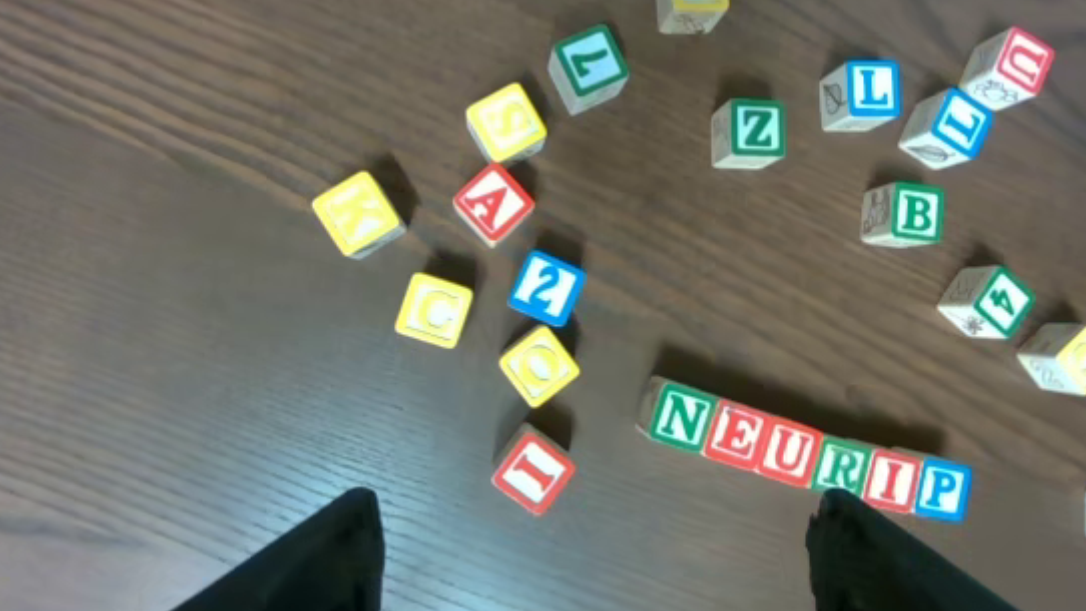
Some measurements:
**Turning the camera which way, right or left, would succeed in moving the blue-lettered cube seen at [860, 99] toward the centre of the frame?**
Right

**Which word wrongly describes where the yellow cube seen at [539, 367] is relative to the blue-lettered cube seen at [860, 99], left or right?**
Right

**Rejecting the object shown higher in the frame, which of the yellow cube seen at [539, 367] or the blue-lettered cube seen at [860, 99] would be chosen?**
The yellow cube

